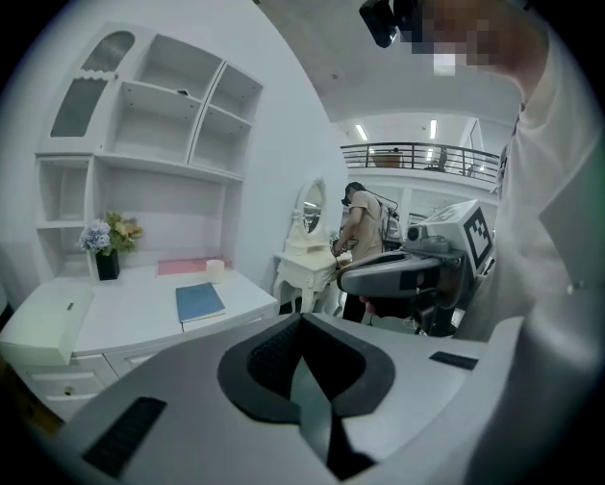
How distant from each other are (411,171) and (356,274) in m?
4.163

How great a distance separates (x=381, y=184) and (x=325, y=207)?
8.844ft

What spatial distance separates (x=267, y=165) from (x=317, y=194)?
0.762 metres

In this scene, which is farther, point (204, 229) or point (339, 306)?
point (339, 306)

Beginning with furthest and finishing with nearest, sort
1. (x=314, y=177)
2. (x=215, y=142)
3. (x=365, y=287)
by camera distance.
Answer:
(x=314, y=177), (x=215, y=142), (x=365, y=287)

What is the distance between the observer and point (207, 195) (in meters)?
0.778

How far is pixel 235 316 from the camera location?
42.8 centimetres

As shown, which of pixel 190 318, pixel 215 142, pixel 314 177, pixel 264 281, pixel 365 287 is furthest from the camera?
pixel 314 177

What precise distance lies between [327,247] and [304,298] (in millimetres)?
809

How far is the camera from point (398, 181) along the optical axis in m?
3.127

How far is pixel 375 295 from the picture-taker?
0.129m

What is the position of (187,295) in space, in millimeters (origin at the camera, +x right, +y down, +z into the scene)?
(-426, 198, 437)

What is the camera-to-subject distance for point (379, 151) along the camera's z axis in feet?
11.581

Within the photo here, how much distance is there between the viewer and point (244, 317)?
0.458 meters

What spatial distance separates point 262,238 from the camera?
1171 mm

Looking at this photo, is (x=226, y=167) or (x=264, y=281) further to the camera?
(x=264, y=281)

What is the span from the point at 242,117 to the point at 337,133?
511.2cm

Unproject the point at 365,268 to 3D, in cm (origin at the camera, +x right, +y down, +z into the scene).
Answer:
(6.4, 2.6, 14.0)

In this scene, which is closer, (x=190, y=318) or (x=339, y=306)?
(x=190, y=318)

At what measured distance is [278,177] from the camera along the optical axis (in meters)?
1.160

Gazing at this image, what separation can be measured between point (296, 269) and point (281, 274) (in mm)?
197

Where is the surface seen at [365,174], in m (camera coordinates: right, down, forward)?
(1.727, -1.876, 3.638)

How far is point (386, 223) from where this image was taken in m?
1.158
